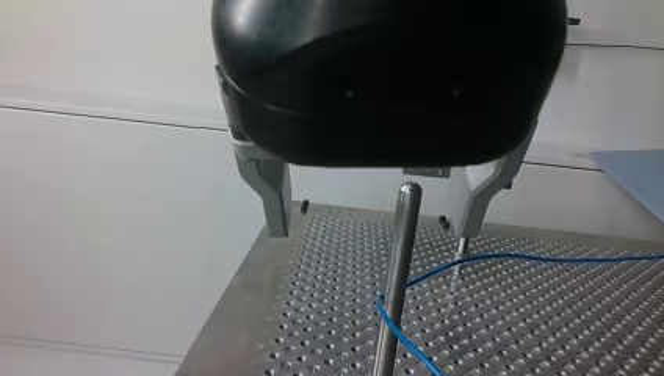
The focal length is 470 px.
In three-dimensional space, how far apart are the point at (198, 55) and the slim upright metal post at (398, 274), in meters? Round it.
1.26 m.
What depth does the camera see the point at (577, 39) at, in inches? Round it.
51 in.
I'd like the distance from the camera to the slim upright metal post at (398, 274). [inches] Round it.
10 in.
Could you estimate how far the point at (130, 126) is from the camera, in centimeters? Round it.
119 cm.
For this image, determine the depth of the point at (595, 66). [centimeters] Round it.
131 cm.
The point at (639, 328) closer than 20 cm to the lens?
No.
